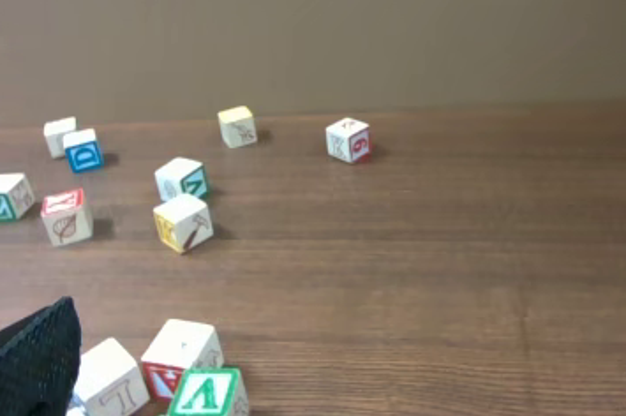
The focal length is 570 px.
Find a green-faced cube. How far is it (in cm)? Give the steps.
Pixel: (210, 408)
Endpoints: (170, 406), (249, 406)
Size in pixels = 249 - 170 = 79 px
Physical size ≈ 3.9 cm
Depth = focal length · physical size / size in pixels = 570 · 3.9 / 79 = 28.1 cm
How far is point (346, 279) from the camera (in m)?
0.385
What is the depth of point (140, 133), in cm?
63.4
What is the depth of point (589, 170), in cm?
48.3
